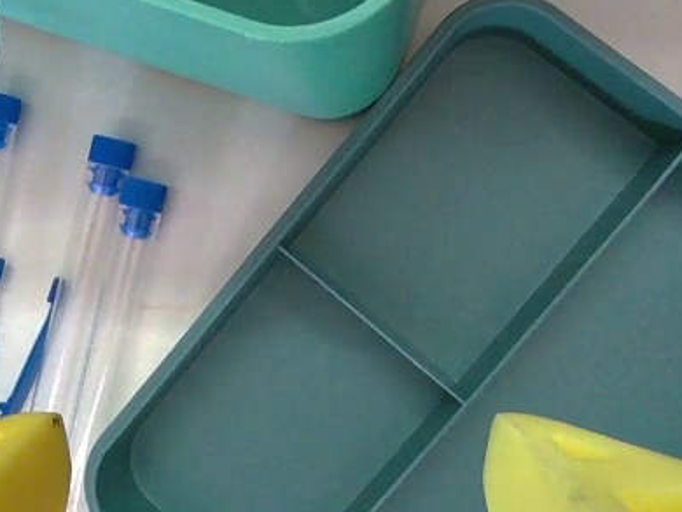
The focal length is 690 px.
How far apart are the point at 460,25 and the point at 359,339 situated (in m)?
0.106

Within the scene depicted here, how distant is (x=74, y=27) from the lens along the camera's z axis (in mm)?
189

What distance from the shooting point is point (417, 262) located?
233 millimetres

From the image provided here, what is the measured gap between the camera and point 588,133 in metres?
0.229

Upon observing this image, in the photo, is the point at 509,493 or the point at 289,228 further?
the point at 289,228

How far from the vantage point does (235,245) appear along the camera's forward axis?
9.39 inches

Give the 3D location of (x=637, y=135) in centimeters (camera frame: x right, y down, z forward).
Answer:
(9.4, -3.9, 22.8)

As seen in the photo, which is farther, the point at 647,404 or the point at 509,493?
the point at 647,404

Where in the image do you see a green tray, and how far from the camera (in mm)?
[485, 222], 232 mm

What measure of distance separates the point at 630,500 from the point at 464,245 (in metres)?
0.160

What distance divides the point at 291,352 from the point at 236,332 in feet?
0.065

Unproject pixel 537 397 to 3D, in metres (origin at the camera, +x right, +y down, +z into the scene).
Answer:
(0.062, 0.045, 0.232)

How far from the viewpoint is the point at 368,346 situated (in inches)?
9.24

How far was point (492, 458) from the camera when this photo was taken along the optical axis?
0.097 meters

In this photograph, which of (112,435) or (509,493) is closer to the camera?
(509,493)

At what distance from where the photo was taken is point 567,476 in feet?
0.254

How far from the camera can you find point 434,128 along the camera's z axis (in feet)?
0.760

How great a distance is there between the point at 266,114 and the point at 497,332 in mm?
107
